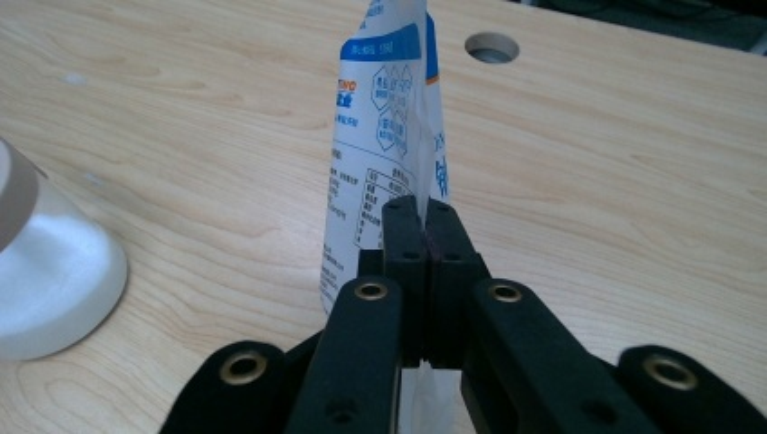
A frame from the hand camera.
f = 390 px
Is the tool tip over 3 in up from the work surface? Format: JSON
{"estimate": true}

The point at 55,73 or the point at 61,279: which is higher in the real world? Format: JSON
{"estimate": "point at 61,279"}

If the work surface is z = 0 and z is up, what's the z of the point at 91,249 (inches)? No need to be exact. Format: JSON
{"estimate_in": 1}

